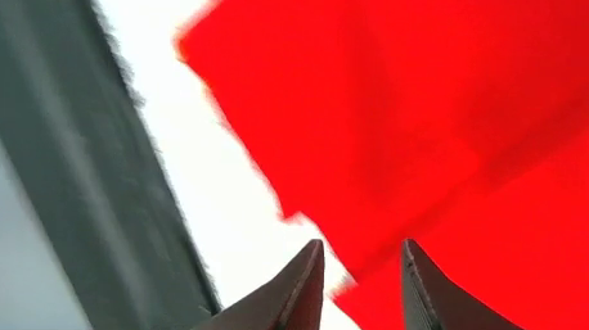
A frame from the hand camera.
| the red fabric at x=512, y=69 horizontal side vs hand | right |
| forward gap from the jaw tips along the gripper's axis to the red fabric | 81 mm |
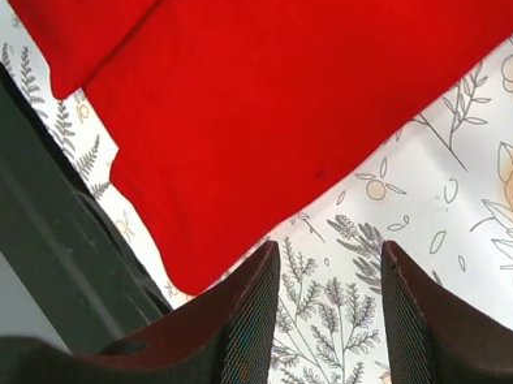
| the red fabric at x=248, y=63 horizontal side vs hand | left |
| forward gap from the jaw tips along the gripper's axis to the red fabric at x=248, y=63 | 112 mm |
